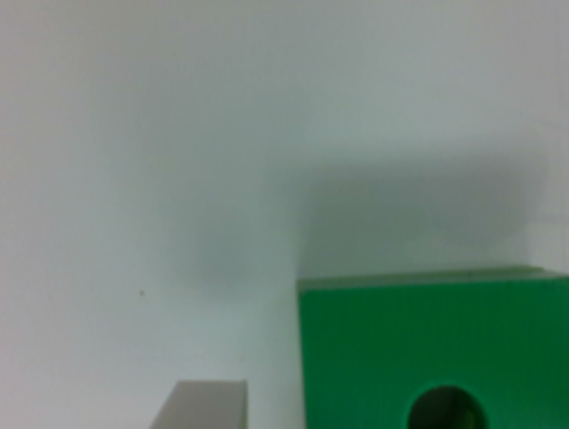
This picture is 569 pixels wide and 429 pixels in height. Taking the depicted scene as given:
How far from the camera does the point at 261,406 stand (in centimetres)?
19.6

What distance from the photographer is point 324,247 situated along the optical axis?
195 mm

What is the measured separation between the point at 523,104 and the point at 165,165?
98 mm

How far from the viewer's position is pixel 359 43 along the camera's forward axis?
0.19 m

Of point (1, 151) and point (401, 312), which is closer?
point (401, 312)

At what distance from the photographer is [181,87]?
194 mm

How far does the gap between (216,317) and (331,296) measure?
46 millimetres

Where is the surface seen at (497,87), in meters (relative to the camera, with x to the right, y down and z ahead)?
(0.057, -0.034, 0.194)

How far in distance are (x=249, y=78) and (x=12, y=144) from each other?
66 mm

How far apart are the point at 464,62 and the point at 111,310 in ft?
0.38

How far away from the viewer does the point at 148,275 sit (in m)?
0.20

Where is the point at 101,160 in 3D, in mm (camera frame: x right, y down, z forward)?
(-49, -15, 194)

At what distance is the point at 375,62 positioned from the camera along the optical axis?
19.4 centimetres

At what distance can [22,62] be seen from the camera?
0.634 feet

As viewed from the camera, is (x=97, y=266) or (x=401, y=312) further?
(x=97, y=266)

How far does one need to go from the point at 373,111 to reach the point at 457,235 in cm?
4.1

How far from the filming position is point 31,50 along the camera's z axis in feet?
0.63

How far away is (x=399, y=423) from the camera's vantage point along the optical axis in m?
0.16

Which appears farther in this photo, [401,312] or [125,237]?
[125,237]

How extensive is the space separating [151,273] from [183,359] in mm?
25

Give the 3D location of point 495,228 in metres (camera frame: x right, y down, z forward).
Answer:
(0.057, 0.004, 0.195)
